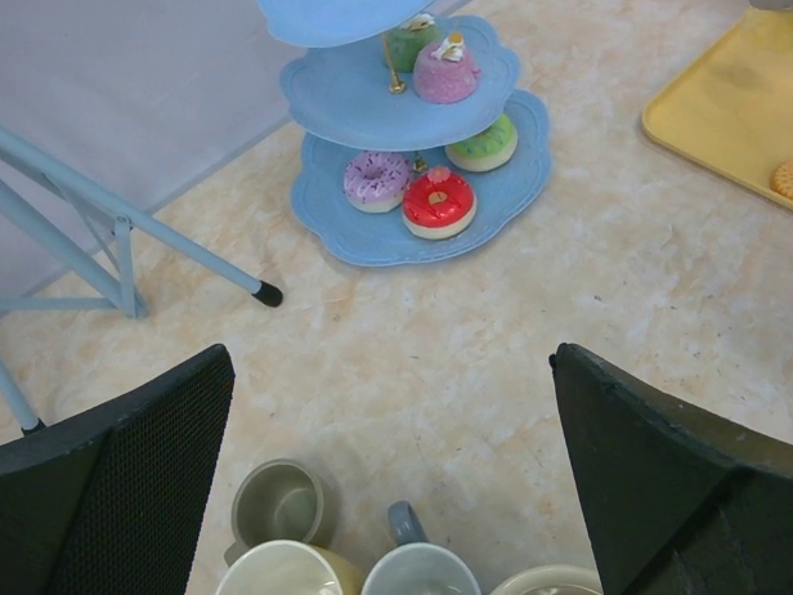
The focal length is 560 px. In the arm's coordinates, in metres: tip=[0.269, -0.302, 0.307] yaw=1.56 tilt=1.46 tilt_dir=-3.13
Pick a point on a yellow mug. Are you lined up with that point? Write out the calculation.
Yellow mug: pixel (290, 568)
Spot straight below the gripper: (490, 541)
Offset right in the image ≈ -0.108 m
Offset up in the image ≈ -0.025 m
Image right, in the arm's axes = (cos(yaw), sin(yaw)) = (cos(1.56), sin(1.56)) = (0.011, 1.000)
Image up, in the arm's axes = (-sin(yaw), cos(yaw)) = (-1.000, 0.011)
Move = offset right · image right + offset up · image up = -0.108 · (0.011, 1.000) + (-0.025) · (-1.000, 0.011) = (0.024, -0.108) m
Target = tip + move = (0.269, -0.302) + (0.024, -0.108) = (0.293, -0.410) m
Distance to move = √(0.024² + (-0.108)²) = 0.111 m
Lined up (within 0.02 m)? 0.111 ≥ 0.02, so no
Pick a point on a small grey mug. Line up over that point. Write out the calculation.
Small grey mug: pixel (282, 505)
Spot straight below the gripper: (490, 541)
Offset right in the image ≈ -0.151 m
Offset up in the image ≈ 0.028 m
Image right, in the arm's axes = (cos(yaw), sin(yaw)) = (cos(1.56), sin(1.56)) = (0.011, 1.000)
Image up, in the arm's axes = (-sin(yaw), cos(yaw)) = (-1.000, 0.011)
Move = offset right · image right + offset up · image up = -0.151 · (0.011, 1.000) + 0.028 · (-1.000, 0.011) = (-0.030, -0.151) m
Target = tip + move = (0.269, -0.302) + (-0.030, -0.151) = (0.239, -0.453) m
Distance to move = √((-0.030)² + (-0.151)²) = 0.154 m
Lined up before the move (within 0.02 m)? 0.154 ≥ 0.02, so no
